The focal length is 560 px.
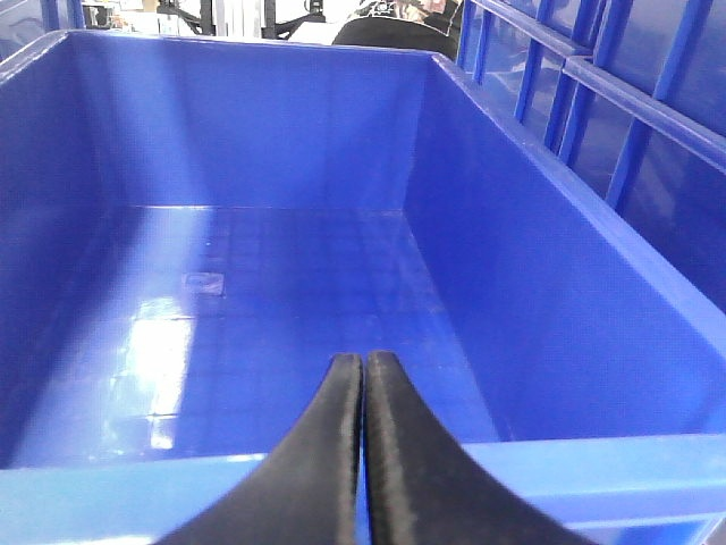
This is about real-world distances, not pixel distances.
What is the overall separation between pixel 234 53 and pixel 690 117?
0.380m

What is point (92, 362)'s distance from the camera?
38.6 cm

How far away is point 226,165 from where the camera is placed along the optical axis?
1.848ft

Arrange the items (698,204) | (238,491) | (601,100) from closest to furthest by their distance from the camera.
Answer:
(238,491)
(698,204)
(601,100)

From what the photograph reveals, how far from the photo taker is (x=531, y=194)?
0.326 m

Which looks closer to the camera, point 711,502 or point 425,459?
point 425,459

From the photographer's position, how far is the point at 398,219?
1.952 ft

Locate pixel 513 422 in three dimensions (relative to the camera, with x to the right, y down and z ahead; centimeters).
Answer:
(9.0, 10.1, 33.9)

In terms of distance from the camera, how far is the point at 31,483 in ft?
0.424

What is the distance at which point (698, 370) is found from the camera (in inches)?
7.86

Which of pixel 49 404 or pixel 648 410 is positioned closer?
pixel 648 410

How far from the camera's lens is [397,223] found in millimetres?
590

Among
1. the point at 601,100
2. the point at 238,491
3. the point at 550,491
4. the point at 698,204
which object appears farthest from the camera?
the point at 601,100

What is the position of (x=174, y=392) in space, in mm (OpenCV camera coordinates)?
(-123, 90, 369)

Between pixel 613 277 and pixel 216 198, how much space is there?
1.404 feet

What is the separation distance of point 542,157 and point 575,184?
0.121ft

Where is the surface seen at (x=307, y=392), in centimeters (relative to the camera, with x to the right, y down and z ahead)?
(-3.6, 9.2, 37.6)

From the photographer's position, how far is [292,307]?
45.5 centimetres

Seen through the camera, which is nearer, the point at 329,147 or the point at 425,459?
the point at 425,459

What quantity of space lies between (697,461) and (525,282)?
183mm

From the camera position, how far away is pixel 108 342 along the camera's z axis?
0.405 m

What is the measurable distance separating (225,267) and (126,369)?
0.448ft

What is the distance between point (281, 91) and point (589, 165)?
1.037ft
